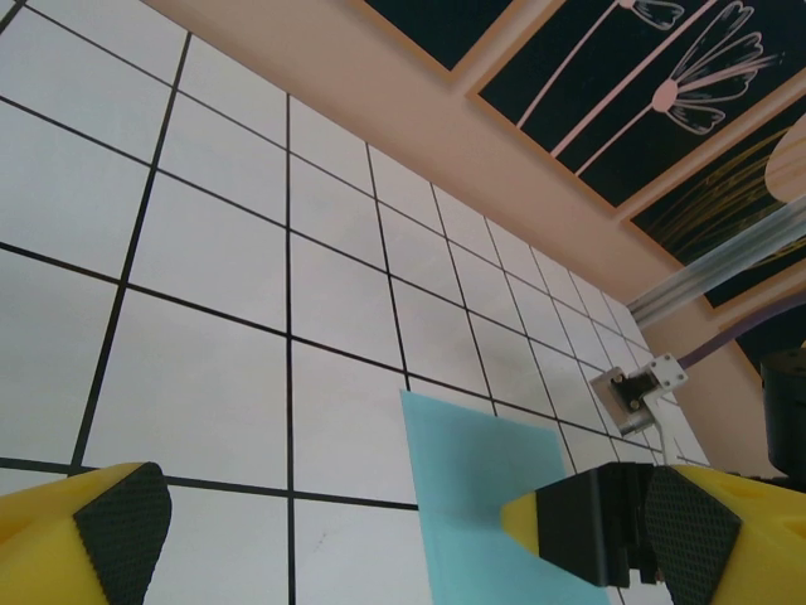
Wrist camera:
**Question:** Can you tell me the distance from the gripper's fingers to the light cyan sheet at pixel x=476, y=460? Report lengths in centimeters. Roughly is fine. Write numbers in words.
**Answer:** thirty centimetres

